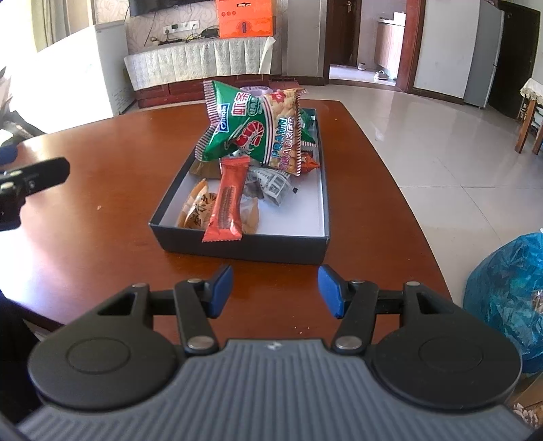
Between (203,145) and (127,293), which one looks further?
(203,145)

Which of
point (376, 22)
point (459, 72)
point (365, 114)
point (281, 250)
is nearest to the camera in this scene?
point (281, 250)

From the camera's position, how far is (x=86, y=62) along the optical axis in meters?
1.258

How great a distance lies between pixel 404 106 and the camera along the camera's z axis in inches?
75.22

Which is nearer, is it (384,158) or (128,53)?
(384,158)

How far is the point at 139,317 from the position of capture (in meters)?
0.063

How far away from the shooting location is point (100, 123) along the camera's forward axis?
0.535 meters

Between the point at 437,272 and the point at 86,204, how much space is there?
0.475 m

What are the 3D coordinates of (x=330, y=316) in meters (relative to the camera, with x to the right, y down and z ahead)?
(0.047, 0.094, 0.199)

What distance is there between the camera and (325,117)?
0.491m

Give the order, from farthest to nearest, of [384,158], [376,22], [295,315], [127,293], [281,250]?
[376,22], [384,158], [281,250], [295,315], [127,293]

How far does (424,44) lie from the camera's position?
1859mm

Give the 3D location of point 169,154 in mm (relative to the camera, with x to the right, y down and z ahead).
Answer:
(-180, -90, 392)

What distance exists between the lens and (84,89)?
1.403 meters

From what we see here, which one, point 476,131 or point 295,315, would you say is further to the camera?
point 476,131

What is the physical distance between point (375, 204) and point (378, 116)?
5.354ft

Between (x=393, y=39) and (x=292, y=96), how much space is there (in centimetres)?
328.0

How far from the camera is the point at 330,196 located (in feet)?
1.024

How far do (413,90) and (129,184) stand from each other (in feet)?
9.347

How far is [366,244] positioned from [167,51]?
1999 mm

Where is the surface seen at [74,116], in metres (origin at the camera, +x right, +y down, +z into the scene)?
(-1.733, -0.784, 1.529)

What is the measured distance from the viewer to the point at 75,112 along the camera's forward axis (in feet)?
4.960

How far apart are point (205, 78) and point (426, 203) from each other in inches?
68.98
